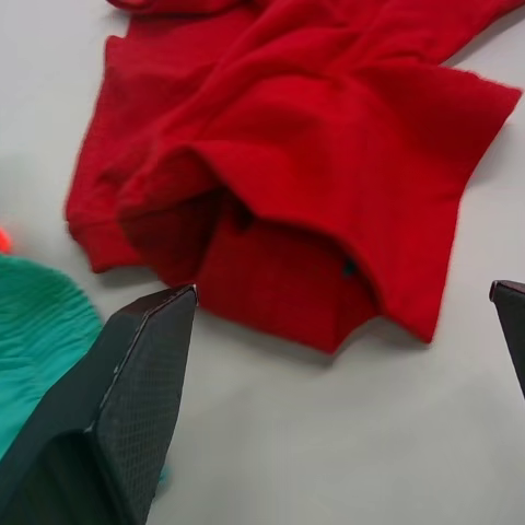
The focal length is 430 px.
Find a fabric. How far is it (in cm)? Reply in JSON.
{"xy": [279, 147], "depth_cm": 13.8}
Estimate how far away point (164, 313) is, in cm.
7.8
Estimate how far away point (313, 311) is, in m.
0.131
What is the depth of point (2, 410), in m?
0.125
